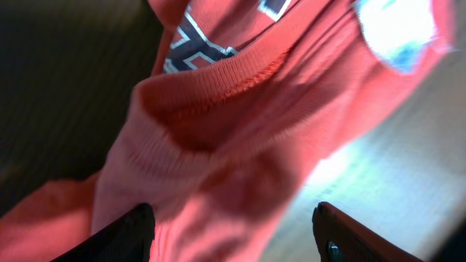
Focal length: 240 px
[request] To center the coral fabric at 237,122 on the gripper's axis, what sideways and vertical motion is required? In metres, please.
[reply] 0.002 to the right; 0.020 up
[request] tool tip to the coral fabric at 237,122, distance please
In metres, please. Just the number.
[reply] 0.050
